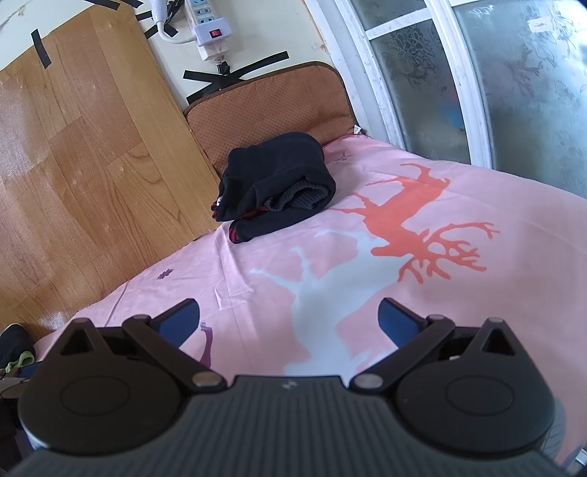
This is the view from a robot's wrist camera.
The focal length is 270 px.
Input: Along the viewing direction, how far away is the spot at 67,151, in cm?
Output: It's roughly 33.2 cm from the lens.
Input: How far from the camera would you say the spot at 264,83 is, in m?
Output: The camera is 0.397 m from the spot at 264,83.
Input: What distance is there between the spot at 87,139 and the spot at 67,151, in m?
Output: ~0.045 m
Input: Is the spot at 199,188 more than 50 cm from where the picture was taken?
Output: no
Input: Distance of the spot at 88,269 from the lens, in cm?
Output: I'd estimate 37.7 cm.
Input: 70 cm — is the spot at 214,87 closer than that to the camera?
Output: yes
